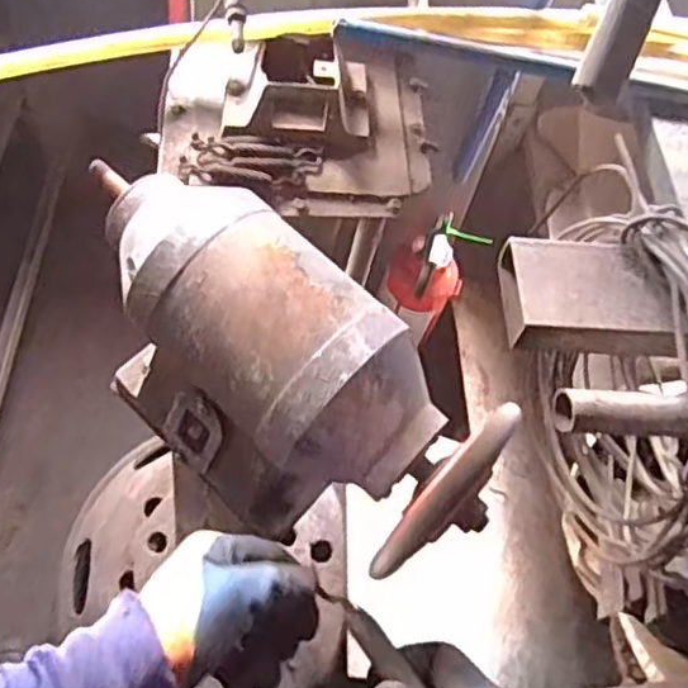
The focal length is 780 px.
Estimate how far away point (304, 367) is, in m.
0.49
